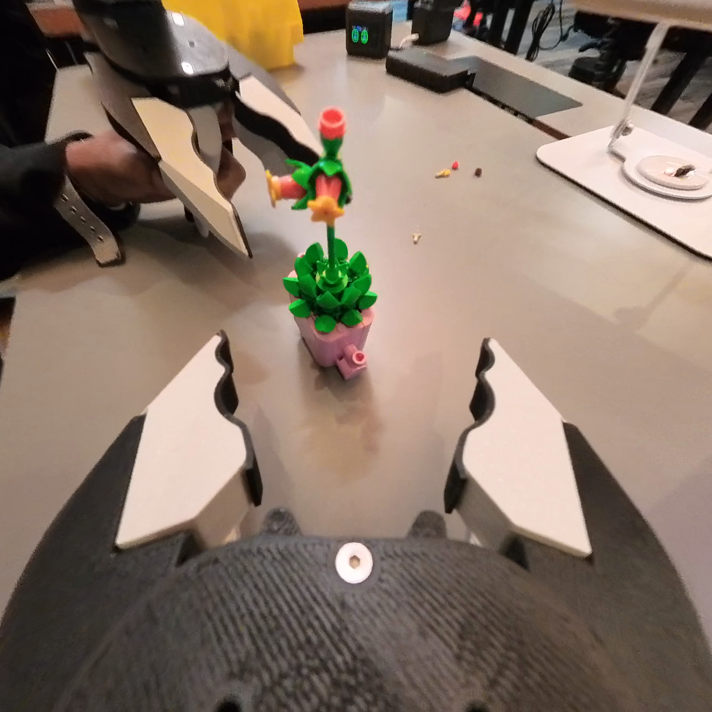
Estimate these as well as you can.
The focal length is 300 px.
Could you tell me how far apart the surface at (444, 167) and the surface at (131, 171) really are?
~30.1 centimeters
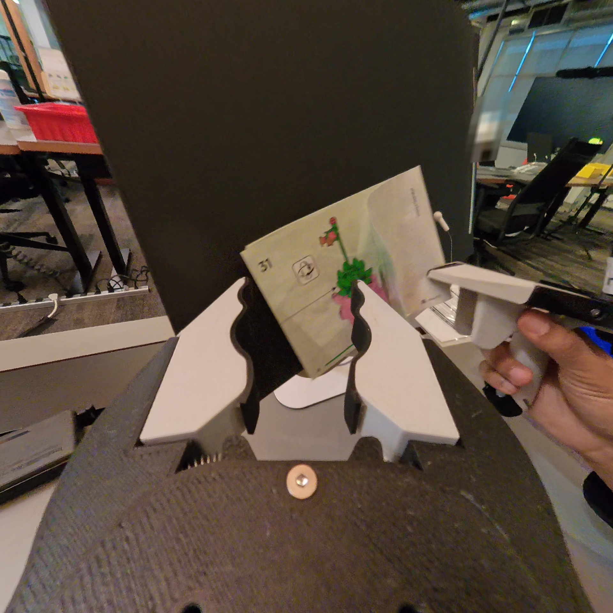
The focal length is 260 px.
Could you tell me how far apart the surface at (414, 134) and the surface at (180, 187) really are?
~24.1 centimeters
